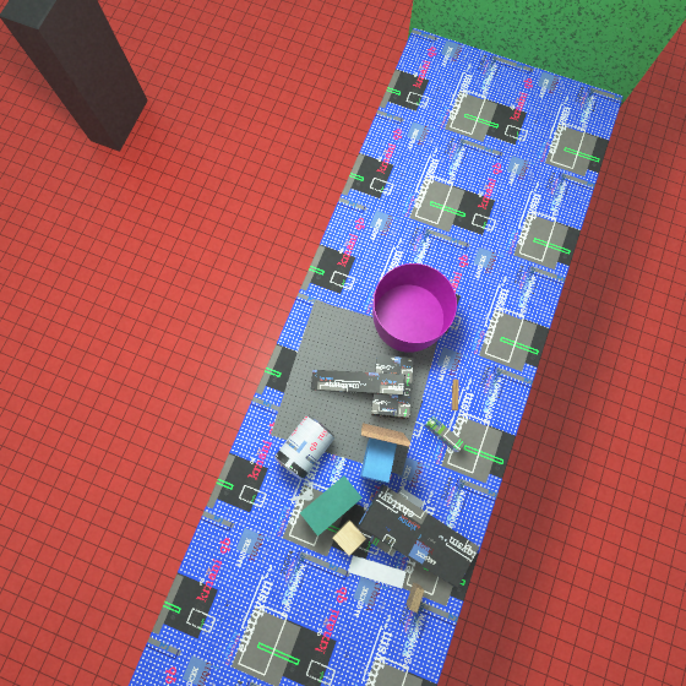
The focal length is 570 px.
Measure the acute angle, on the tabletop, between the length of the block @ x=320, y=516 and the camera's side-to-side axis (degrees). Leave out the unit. 40
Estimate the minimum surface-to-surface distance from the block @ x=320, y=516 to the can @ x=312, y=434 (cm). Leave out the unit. 4.5
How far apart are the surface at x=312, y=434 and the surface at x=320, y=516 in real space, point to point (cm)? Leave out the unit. 15.6
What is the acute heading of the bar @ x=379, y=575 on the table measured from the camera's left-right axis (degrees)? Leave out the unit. 16
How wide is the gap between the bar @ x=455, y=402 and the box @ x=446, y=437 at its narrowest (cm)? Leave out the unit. 4.2
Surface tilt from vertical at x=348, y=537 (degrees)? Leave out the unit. 90
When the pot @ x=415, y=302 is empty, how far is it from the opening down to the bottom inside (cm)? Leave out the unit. 10.7
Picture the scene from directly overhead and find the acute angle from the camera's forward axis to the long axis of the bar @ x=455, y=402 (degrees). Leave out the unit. 4
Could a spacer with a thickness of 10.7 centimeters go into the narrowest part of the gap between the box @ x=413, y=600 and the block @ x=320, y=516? yes
